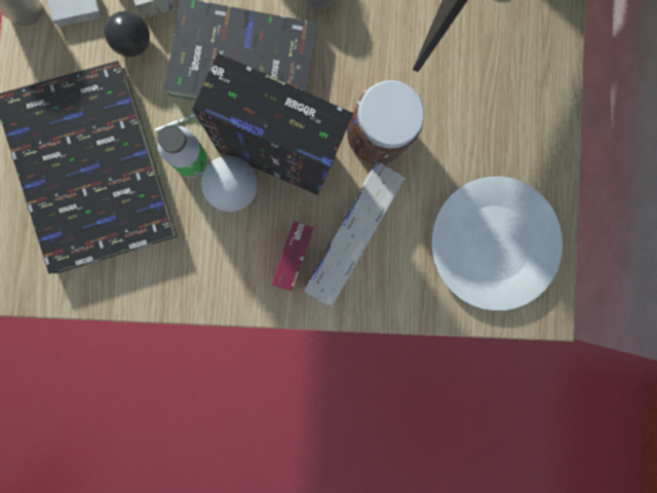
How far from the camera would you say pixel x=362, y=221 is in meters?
0.735
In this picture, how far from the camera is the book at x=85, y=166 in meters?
0.717
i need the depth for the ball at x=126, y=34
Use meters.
0.702
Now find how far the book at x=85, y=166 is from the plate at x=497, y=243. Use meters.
0.563
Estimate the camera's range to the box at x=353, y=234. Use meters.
0.733
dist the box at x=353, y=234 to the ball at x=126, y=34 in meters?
0.384
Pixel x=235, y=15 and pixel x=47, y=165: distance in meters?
0.313
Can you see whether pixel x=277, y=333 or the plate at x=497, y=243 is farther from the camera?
pixel x=277, y=333
